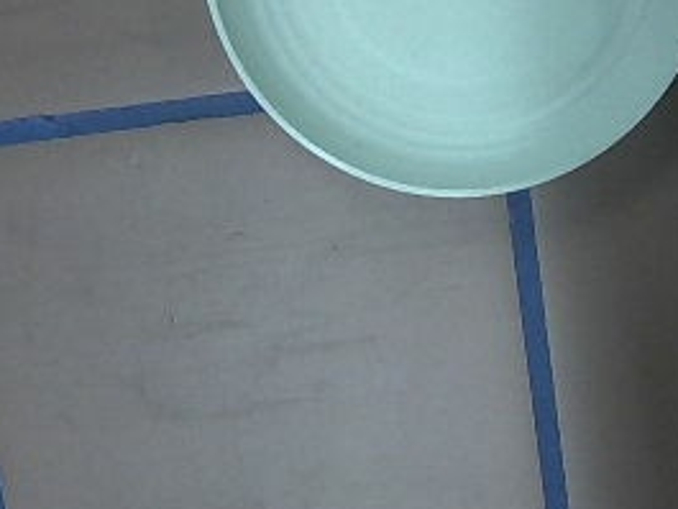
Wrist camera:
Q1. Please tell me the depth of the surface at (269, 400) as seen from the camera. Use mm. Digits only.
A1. 516

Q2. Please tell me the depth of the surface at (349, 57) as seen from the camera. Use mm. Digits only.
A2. 482

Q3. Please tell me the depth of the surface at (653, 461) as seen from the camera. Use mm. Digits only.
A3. 494

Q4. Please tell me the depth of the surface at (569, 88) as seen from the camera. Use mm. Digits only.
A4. 469

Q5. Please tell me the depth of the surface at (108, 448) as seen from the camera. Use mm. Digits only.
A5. 531

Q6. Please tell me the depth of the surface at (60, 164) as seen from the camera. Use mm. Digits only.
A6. 514

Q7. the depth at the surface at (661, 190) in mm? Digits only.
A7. 475

